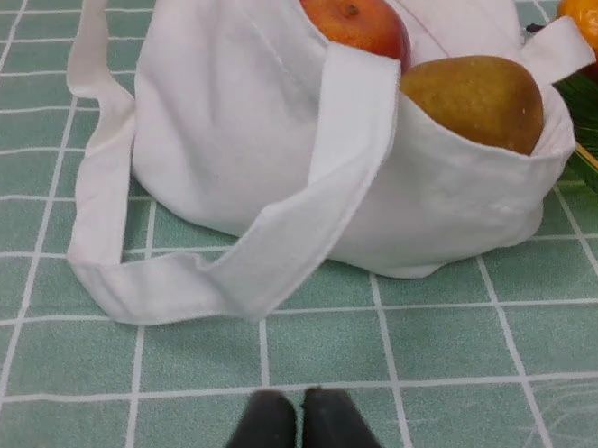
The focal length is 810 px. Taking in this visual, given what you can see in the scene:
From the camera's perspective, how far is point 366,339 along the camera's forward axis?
0.308 m

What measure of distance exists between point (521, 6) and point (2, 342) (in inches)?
15.25

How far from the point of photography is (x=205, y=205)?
33.7 cm

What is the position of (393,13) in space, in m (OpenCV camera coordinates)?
(0.044, -0.097, 0.380)

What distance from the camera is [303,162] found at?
0.293 m

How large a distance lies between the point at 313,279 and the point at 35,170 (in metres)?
0.150

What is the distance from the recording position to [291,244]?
22.9 cm

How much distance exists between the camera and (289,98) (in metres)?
0.290

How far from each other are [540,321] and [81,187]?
20.4 cm

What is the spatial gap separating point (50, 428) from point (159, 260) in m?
0.068

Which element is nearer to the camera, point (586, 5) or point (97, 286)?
point (97, 286)

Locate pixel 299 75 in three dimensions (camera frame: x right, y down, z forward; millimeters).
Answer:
(0, -51, 279)

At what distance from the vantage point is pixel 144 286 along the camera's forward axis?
0.290 metres

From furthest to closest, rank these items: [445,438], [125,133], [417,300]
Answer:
[125,133], [417,300], [445,438]

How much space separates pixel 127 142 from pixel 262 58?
4.29 inches

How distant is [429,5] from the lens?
0.417 metres

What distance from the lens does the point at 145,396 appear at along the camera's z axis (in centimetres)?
28.7

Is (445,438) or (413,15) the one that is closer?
(445,438)

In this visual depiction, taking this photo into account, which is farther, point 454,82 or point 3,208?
point 3,208

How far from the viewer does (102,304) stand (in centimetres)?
30.7

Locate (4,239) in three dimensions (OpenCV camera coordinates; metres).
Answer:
(-0.127, 0.007, 0.350)

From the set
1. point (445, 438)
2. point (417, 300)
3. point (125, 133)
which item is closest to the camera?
point (445, 438)

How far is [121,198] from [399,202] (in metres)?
0.137
